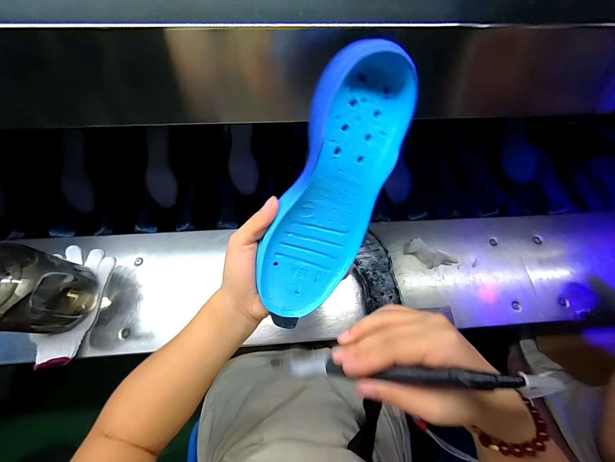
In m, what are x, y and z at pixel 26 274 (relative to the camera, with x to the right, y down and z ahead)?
(-0.394, 0.062, 0.370)

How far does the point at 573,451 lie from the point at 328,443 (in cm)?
55.7

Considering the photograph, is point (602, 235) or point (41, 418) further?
point (41, 418)

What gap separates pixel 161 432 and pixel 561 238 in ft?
2.825

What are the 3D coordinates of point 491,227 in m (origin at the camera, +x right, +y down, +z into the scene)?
(0.443, -0.010, 0.633)

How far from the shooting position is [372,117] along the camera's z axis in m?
0.214

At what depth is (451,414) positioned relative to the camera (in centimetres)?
17.6

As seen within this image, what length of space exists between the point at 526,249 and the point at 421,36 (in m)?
0.519

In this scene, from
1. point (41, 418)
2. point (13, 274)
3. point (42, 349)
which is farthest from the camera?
point (41, 418)

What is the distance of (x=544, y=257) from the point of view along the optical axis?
0.603 m

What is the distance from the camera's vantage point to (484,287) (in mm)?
561

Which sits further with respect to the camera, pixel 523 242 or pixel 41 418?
pixel 41 418

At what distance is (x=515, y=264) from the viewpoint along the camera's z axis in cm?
59.7

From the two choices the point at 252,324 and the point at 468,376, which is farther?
the point at 252,324

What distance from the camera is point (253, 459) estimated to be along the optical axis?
0.278 meters

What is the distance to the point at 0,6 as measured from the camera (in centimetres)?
19.3

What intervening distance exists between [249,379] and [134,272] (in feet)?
1.033

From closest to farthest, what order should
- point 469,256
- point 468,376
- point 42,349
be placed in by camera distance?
1. point 468,376
2. point 42,349
3. point 469,256

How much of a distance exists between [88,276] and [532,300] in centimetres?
89.5

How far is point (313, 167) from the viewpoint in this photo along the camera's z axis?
20.5cm

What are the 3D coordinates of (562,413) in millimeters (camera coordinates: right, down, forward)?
(524, 375, 541)

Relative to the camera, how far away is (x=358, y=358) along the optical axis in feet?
0.631

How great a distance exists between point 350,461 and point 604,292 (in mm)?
721
